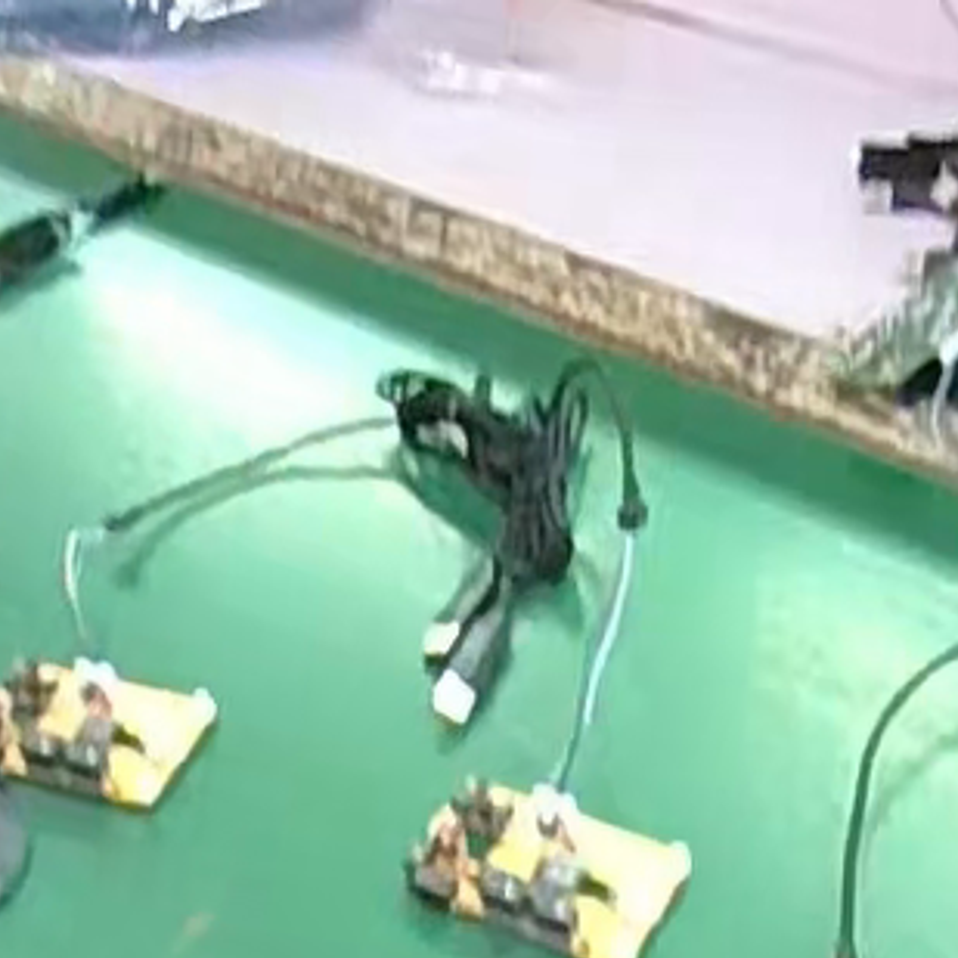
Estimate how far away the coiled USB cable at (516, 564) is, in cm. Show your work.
Edges: (404, 368), (466, 725)
Physical size ≈ 13.4 cm
Size in the image = √((466 − 404)² + (725 − 368)²) = 362 px
Focal length ≈ 1790 px
Depth = focal length × physical size ÷ size in the image = 1790 × 13.4 ÷ 362 = 66.3 cm
